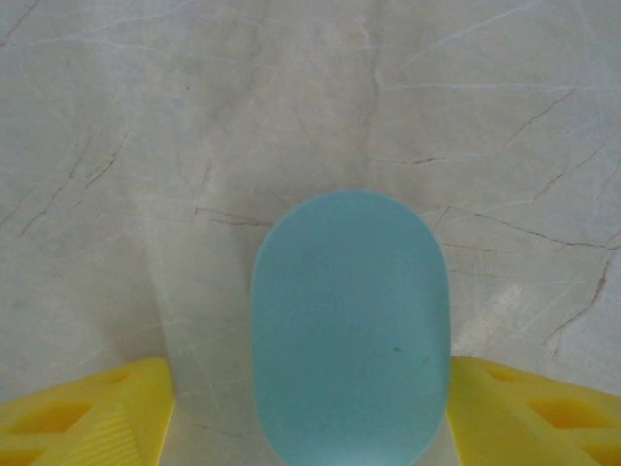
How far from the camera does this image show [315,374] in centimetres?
7.2

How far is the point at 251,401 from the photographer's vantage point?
0.097 meters

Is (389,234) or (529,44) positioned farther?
(529,44)

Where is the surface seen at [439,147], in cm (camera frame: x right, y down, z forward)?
(3.5, -2.3, 10.0)

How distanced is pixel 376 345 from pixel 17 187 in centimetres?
9.1

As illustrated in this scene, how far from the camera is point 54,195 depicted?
9.1 centimetres

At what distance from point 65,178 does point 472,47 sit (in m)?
0.109

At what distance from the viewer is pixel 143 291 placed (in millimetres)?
94

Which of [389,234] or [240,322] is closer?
[389,234]

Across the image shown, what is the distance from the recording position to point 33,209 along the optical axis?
0.091 m

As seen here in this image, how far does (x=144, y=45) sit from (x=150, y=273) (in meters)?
0.056

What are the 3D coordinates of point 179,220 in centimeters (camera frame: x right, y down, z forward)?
(-3.1, -0.3, 9.4)

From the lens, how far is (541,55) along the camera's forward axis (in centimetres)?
10.3

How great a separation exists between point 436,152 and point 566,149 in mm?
38

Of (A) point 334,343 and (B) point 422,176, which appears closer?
(A) point 334,343

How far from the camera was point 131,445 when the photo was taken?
0.238ft

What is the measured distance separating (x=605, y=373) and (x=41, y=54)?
0.170 m

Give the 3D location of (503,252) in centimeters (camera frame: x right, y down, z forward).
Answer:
(5.4, 0.5, 10.3)

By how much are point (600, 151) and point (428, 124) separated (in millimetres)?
50

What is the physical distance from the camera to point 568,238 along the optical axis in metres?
0.104

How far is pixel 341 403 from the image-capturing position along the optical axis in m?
0.073
